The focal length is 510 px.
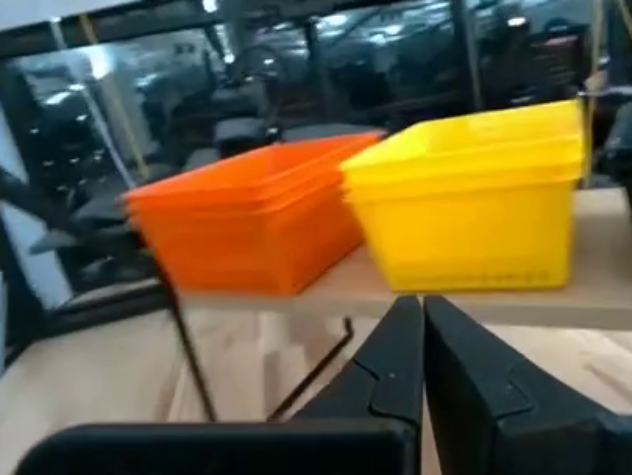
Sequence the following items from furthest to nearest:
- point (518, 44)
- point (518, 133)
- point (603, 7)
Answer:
point (603, 7) > point (518, 44) > point (518, 133)

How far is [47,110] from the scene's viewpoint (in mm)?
3197

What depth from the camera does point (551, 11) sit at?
3.460 meters

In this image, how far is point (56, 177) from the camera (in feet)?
10.824

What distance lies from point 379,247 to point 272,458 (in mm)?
230

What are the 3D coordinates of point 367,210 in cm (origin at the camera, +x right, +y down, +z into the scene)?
(2.7, -1.4, 25.3)

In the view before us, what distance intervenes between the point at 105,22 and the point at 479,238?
3.441 metres

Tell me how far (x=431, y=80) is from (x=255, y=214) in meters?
3.642

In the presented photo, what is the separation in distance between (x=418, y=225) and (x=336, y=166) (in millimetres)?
85

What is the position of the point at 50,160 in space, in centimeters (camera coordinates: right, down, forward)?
(-159.8, -47.3, 327.0)

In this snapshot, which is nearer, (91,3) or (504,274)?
(504,274)

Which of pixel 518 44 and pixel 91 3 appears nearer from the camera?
pixel 518 44

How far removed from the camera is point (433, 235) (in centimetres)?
24.7

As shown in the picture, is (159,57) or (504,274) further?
(159,57)

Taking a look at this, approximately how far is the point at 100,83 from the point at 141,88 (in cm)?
22.7

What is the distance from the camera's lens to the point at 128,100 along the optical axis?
3.256 m

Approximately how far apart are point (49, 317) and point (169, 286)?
54.3 centimetres

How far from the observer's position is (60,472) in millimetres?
38

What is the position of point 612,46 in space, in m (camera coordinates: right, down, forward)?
(2.130, -1.377, 3.361)

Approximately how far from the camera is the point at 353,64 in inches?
141.82

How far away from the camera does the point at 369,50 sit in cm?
357.5

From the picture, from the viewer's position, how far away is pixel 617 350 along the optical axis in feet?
1.345

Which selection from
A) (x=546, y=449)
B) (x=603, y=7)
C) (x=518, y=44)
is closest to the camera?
(x=546, y=449)
